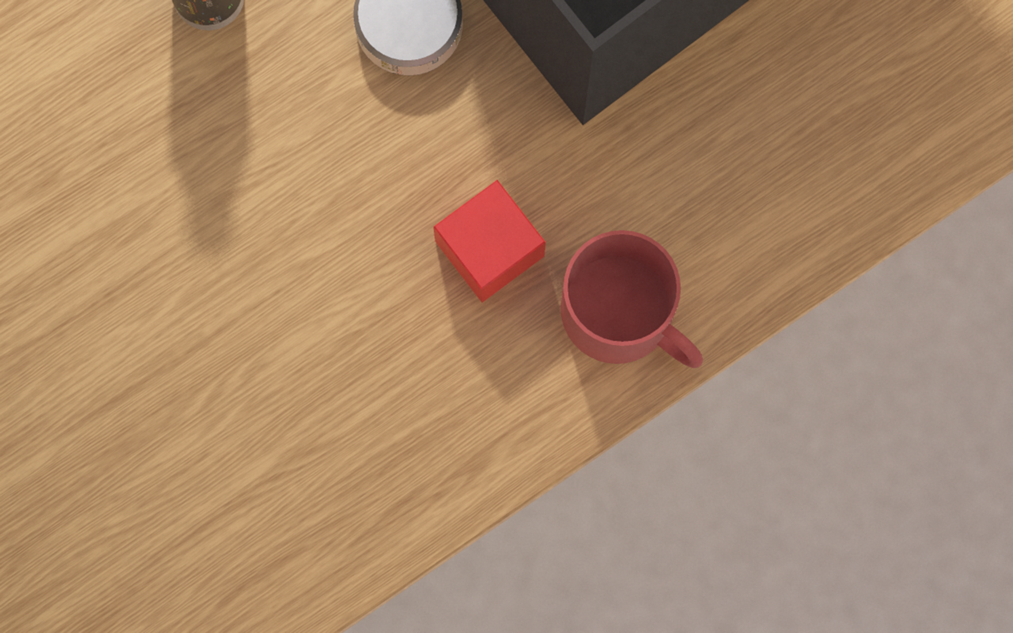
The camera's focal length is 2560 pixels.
Q: How big is the depth gap between the spot at column 664, row 421 and the spot at column 545, row 73? Report lengths in m. Answer in a sentence.
A: The spot at column 664, row 421 is farther from the camera than the spot at column 545, row 73 by 0.92 m.
Q: Estimate the camera's range to the block at column 489, row 240. Report lengths in m. Answer in a sentence.
A: From the viewpoint of this photo, the block at column 489, row 240 is 1.93 m away.
Q: What's the depth of the spot at column 555, row 99 in this frame? Report lengths in m. Answer in a sentence.
A: The spot at column 555, row 99 has a depth from the camera of 2.01 m.
Q: please estimate depth for the mug at column 624, row 300
Report lengths in m. Answer in a sentence.
A: The distance from the camera to the mug at column 624, row 300 is 1.98 m.
Q: How far from the camera would you say the spot at column 428, row 23 is? Report lengths in m. Answer in a sentence.
A: Relative to the camera, the spot at column 428, row 23 sits at a depth of 1.99 m.
